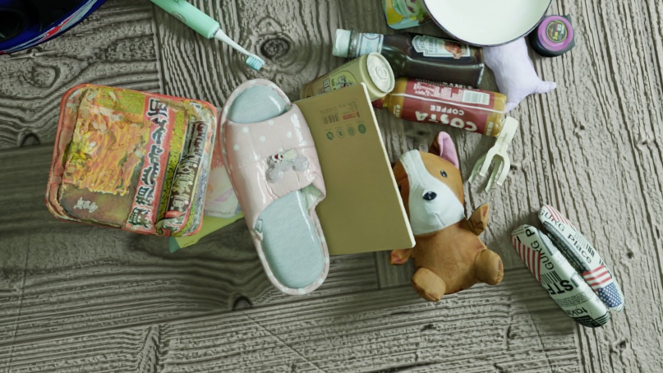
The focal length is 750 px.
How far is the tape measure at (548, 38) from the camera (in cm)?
101.1
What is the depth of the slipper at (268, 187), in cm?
92.7
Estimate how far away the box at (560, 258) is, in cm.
97.9
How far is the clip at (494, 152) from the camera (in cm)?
98.1
